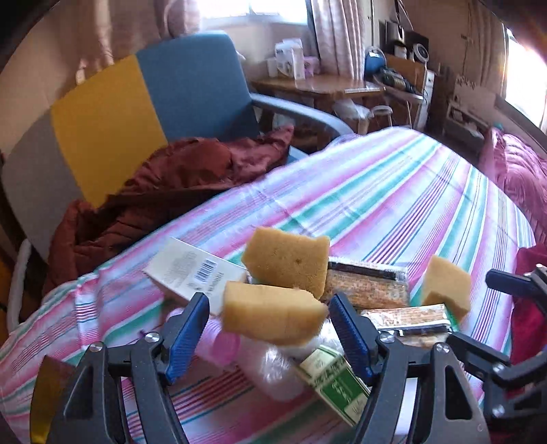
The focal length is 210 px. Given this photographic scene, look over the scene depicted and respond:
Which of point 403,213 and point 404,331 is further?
point 403,213

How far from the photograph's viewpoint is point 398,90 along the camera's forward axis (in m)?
1.008

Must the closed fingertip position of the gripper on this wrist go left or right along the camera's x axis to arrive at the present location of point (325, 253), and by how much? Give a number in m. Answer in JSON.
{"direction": "right", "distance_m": 0.054}

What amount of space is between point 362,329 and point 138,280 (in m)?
0.269

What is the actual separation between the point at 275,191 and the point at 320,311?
24.0cm

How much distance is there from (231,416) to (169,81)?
86.2 centimetres

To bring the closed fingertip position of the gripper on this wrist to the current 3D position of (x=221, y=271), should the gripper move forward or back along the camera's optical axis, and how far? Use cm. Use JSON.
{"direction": "forward", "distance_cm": 5.4}

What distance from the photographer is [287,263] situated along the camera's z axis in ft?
0.623

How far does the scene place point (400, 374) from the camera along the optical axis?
1.94 inches

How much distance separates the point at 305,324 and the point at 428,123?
2.634m

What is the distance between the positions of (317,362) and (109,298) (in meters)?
0.275

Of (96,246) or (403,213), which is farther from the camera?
(96,246)

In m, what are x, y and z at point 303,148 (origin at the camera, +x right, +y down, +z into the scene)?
(0.165, -0.434, 0.936)

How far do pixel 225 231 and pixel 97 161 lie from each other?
63.7 cm

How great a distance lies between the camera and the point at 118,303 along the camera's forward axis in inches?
8.61

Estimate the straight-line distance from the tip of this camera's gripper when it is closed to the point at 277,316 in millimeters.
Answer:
27

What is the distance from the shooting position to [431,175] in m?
0.328

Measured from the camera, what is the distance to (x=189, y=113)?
0.619 m

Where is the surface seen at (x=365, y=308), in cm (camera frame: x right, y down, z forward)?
(9.7, 7.0, 18.9)

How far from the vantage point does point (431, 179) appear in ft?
1.044

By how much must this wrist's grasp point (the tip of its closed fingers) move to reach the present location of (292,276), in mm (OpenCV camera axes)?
(21, -1, 56)

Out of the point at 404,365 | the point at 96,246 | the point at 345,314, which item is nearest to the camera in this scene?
the point at 404,365

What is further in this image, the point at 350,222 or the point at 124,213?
the point at 124,213

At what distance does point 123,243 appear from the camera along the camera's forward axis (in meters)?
0.322

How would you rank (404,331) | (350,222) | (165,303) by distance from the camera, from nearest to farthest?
(404,331) → (165,303) → (350,222)

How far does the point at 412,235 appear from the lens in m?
0.247

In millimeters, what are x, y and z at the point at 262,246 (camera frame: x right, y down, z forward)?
(-6, 7, 197)
